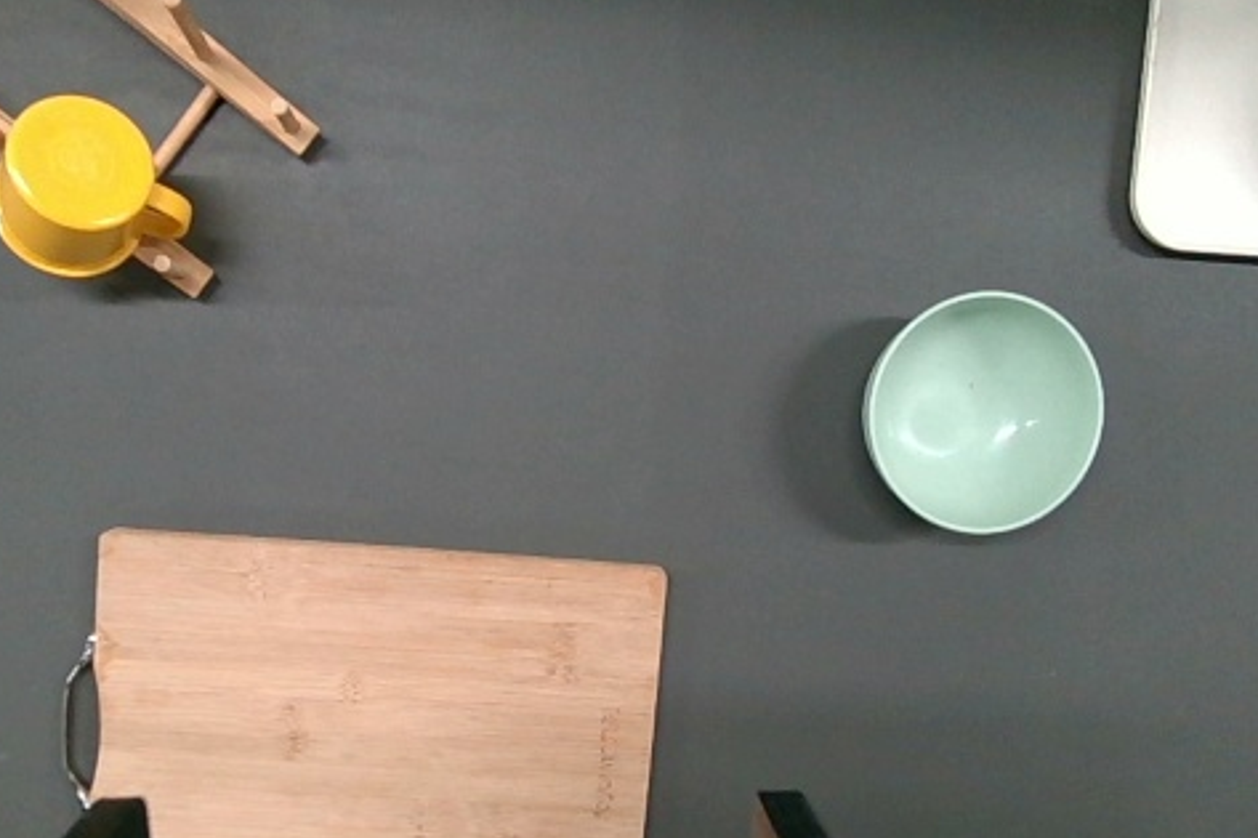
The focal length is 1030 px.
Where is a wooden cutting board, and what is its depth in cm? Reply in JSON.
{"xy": [386, 746], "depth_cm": 61.4}
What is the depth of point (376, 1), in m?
0.591
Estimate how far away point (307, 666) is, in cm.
60.7
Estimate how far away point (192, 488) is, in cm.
60.8
